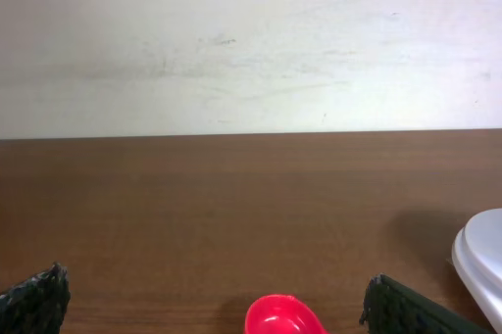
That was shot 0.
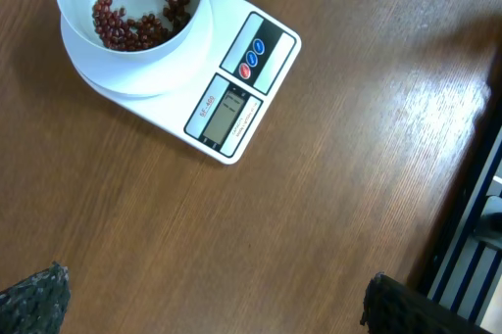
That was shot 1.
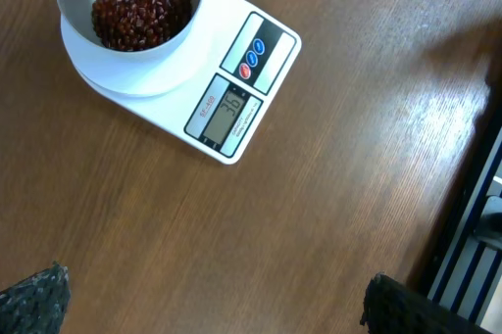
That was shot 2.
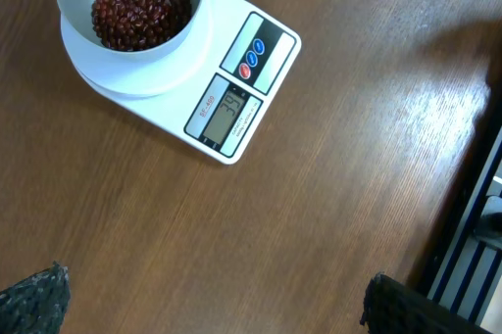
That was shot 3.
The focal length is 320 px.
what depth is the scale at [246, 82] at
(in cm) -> ~32.0 cm
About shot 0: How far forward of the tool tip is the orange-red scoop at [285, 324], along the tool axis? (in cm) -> ~10.4 cm
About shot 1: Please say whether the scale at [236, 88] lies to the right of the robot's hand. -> Yes
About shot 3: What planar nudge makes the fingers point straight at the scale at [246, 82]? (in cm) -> Right by 2.5 cm, up by 1.6 cm
